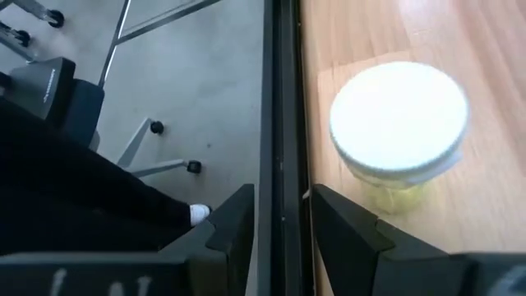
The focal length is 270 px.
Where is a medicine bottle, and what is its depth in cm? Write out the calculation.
Location: (401, 115)
Edges: (373, 66), (429, 179)
Apparent size = sqrt((429 - 373)^2 + (179 - 66)^2) = 126 px
Real size ≈ 2.9 cm
Distance from the camera = focal length * real size / apparent size = 270 * 2.9 / 126 = 6.2 cm
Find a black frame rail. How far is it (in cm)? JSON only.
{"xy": [283, 98], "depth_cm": 14.7}
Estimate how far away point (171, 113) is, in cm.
144.2
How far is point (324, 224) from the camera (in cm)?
8.6
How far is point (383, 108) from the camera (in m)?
0.059
